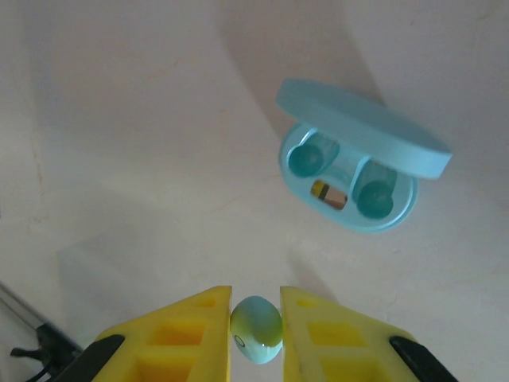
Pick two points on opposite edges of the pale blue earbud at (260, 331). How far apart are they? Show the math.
Actual size ≈ 1.8 cm
Edge pixels: (235, 306), (279, 350)
Size in the image = √((279 - 235)² + (350 - 306)²) = 62 px
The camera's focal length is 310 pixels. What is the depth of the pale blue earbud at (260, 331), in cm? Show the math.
Distance = focal length · actual size / size in the image = 310 · 1.8 / 62 = 9.0 cm
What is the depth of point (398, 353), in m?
0.058
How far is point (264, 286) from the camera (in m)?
0.187
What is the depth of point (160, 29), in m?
0.183
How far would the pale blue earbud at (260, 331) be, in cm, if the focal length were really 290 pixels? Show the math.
Distance = focal length · actual size / size in the image = 290 · 1.8 / 62 = 8.4 cm
